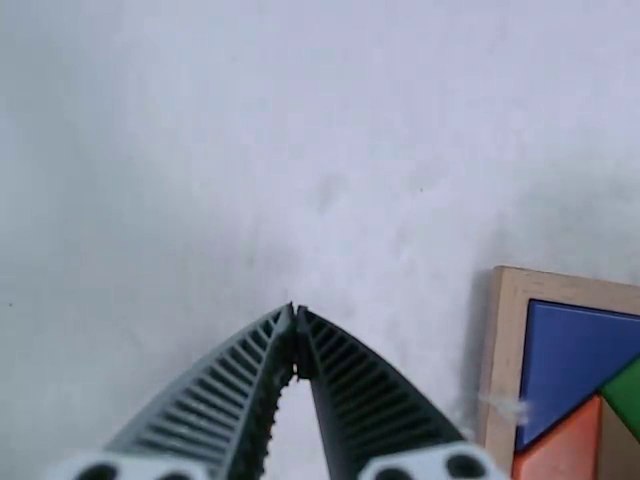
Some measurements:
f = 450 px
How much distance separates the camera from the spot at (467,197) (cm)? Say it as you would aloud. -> Sixteen centimetres
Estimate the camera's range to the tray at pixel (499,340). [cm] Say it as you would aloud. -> Fourteen centimetres
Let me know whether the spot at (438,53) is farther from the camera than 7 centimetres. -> Yes
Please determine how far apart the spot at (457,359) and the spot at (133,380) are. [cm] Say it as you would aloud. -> Eleven centimetres
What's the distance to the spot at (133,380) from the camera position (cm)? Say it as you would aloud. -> Fifteen centimetres
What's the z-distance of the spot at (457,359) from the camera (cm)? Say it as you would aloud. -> Fifteen centimetres
